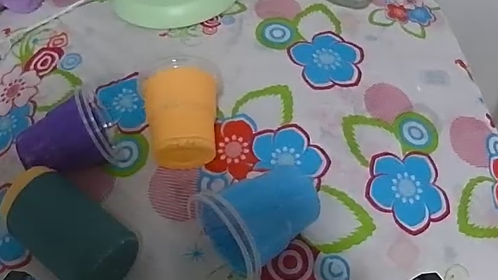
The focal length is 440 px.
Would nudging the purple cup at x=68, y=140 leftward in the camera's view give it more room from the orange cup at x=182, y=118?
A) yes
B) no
A) yes
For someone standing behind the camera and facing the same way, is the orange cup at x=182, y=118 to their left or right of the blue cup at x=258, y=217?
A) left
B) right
A) left
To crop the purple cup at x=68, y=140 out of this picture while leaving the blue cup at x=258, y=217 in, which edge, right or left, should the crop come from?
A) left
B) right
A) left
